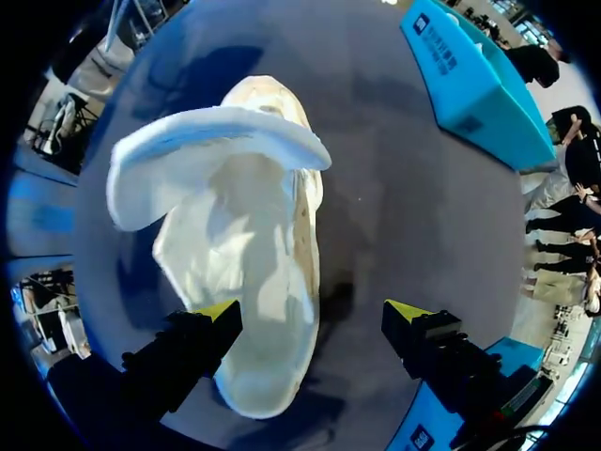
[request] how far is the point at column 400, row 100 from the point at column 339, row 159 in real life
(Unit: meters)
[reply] 0.155m
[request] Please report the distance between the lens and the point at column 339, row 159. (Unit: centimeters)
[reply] 21.0cm
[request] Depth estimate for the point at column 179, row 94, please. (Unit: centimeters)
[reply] 18.7cm
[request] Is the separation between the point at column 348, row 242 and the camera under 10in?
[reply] Yes
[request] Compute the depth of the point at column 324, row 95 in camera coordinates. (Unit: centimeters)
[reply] 21.2cm
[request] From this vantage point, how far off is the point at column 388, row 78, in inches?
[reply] 9.0in
